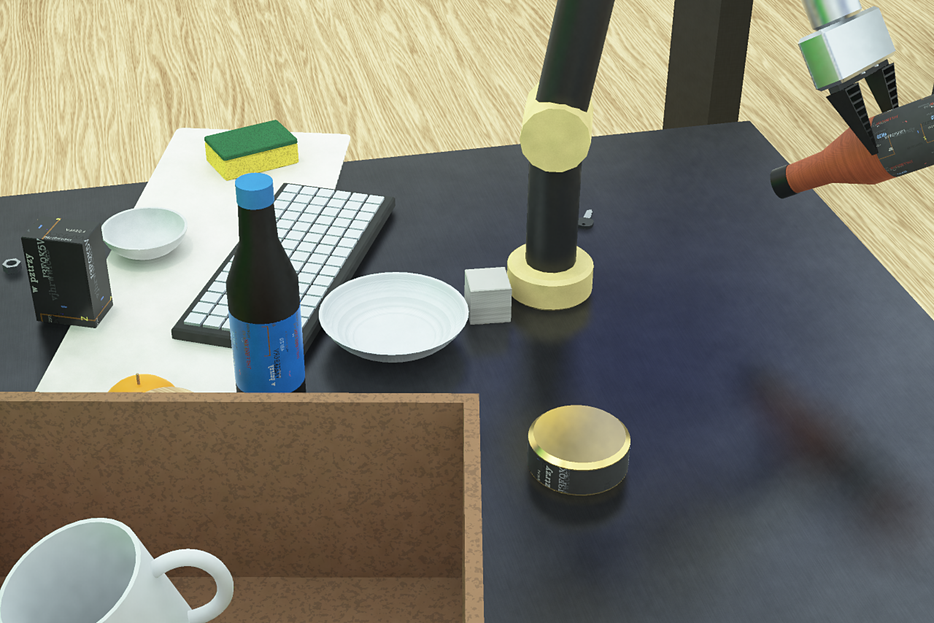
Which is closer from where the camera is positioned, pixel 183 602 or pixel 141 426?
pixel 183 602

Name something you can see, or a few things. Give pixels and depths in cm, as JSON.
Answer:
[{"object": "can", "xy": [578, 450], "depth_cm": 115.8}, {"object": "bottle", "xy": [855, 163], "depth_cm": 129.3}]

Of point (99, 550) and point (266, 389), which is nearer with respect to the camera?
point (99, 550)

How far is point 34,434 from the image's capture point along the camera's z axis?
1001 mm

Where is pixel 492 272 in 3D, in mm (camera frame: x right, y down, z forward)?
(25, -38, 1377)

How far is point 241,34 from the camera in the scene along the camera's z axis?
386.3 centimetres

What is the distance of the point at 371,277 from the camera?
1385 mm

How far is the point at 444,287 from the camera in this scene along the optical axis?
137.2cm

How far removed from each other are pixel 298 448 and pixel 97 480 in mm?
150

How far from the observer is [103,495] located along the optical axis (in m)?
1.03

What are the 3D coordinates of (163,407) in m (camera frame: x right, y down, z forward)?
(-0.212, 0.067, 0.988)

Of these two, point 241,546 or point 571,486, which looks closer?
point 241,546

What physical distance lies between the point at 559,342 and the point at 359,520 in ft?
1.20

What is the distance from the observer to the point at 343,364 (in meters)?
1.32

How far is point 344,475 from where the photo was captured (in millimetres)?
1023

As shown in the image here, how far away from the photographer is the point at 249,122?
11.195ft

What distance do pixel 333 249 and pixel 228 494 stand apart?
1.539 feet

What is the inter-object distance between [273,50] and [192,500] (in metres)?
2.88
